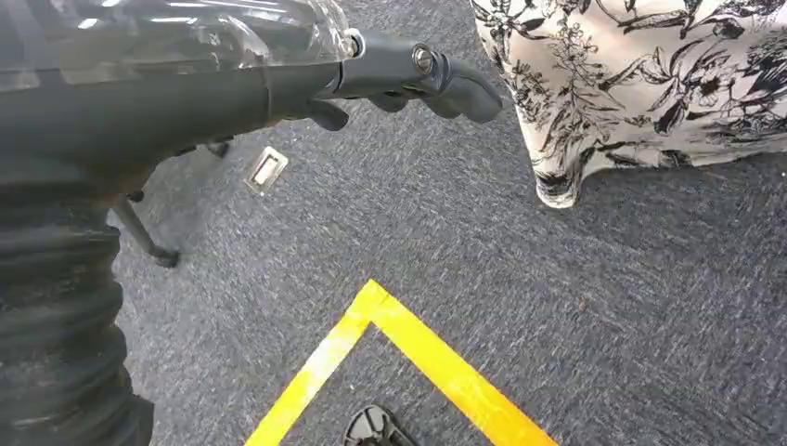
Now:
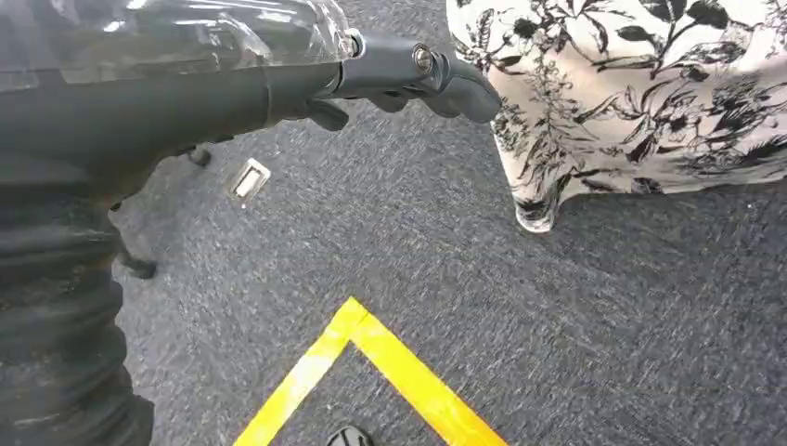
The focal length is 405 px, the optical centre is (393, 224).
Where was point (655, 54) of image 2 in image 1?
[686, 9]
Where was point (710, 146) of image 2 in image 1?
[744, 110]
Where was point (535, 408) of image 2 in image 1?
[559, 384]
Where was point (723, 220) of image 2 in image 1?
[755, 190]
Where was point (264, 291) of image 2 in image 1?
[284, 276]
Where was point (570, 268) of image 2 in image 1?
[593, 245]
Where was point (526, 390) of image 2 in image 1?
[550, 367]
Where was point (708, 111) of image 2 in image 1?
[743, 71]
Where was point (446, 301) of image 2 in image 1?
[467, 281]
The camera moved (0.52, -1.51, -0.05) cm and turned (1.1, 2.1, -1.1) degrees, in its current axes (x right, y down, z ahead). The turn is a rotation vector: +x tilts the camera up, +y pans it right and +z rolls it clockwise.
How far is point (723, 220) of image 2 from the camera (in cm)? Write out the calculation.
In image 1: (755, 190)
Lens distortion: small
Without the rotation = (755, 190) rotated by (-1.1, -2.1, 1.1) degrees = (729, 205)
Parallax in y = 205 - 220 = -15 px
Pixels from centre = 205 - 224 = -19 px
Depth = (focal length · move down - pixels from centre · move ahead) / parallax = (405 · (-1.51) - (-19) · (-0.05)) / (-15) = (-611.55 - 0.95) / (-15) = -612.5 / (-15) = 40.8 cm
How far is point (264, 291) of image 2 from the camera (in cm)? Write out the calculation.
In image 1: (284, 276)
Lens distortion: small
Without the rotation = (284, 276) rotated by (-1.1, -2.1, 1.1) degrees = (267, 282)
Parallax in y = 282 - 291 = -9 px, too small to triangulate
Estimated depth ≈ 64.9 cm
